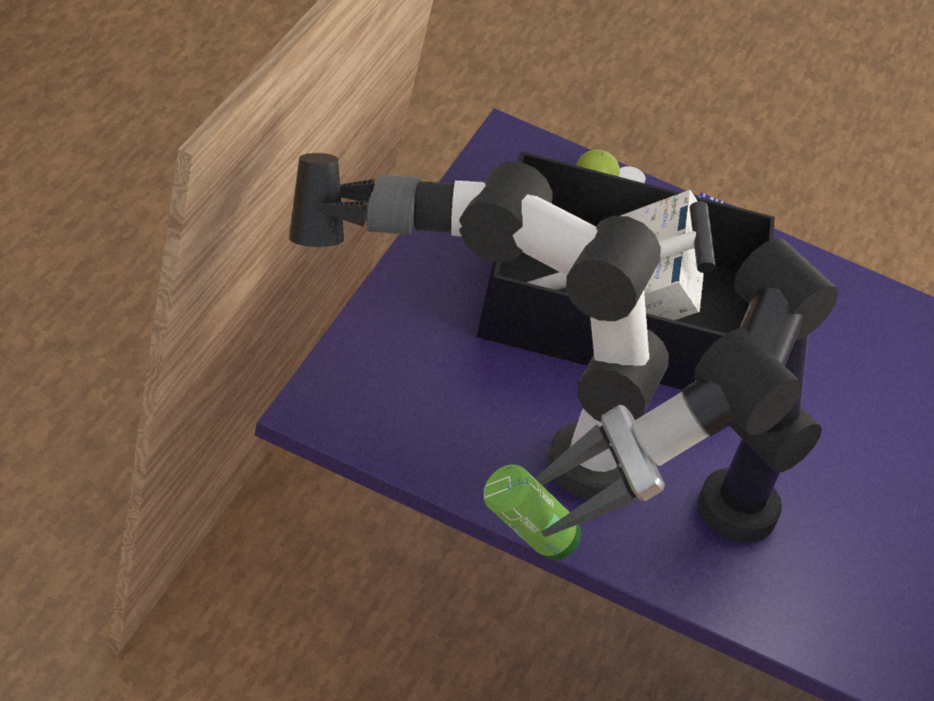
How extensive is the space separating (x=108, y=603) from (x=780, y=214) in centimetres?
176.8

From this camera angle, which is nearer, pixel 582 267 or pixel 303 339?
pixel 582 267

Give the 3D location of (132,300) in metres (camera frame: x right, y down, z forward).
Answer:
(-0.609, -0.091, 3.919)

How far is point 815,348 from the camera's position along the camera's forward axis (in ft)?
10.71

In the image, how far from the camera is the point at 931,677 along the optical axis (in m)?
2.84

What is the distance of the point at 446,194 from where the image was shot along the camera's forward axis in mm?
2834

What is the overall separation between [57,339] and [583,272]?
140.6cm

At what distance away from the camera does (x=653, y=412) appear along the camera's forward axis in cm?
253.8

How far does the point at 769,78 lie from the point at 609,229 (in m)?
2.21

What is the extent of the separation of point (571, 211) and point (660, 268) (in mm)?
257

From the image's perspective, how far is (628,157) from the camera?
4530 mm

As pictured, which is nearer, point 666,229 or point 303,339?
point 666,229

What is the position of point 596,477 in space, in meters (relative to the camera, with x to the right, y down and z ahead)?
(0.175, 0.173, 2.925)

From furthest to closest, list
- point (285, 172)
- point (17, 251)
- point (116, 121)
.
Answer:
point (116, 121) > point (17, 251) > point (285, 172)

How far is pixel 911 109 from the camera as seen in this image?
487.4cm

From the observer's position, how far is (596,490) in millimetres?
2922

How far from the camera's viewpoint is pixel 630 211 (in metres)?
3.31

